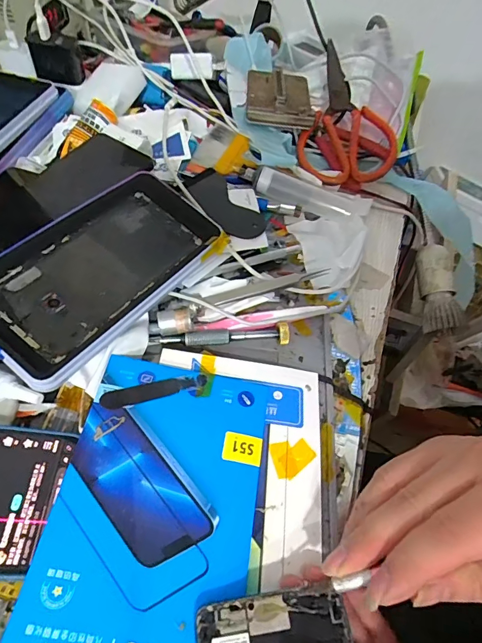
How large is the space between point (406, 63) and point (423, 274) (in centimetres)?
27.8

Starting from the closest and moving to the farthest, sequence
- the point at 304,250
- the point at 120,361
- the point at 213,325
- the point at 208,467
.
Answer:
the point at 208,467, the point at 120,361, the point at 213,325, the point at 304,250

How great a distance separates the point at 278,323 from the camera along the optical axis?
31.8 centimetres

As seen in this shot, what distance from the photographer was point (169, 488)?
0.238 m

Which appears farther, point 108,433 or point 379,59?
point 379,59

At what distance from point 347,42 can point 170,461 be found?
59.4cm

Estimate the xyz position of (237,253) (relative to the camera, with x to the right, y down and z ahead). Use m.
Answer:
(-0.003, -0.061, 0.355)

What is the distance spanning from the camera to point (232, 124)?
0.461 meters

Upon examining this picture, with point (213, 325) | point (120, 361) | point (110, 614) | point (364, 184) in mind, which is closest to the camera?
point (110, 614)

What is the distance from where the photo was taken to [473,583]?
0.189 metres

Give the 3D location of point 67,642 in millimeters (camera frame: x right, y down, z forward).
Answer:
(-85, 157, 194)

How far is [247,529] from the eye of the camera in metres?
0.233

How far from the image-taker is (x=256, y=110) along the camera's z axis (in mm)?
459

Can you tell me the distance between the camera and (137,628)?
0.200 m

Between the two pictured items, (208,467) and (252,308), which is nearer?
(208,467)

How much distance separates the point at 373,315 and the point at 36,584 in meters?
0.306

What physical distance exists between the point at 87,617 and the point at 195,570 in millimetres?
57

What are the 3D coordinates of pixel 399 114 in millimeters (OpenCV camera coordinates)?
(191, -250, 477)

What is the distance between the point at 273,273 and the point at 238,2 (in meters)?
0.506

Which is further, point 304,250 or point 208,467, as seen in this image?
point 304,250

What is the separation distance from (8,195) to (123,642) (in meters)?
0.352

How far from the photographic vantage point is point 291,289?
0.351 metres

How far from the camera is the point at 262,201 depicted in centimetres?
39.9
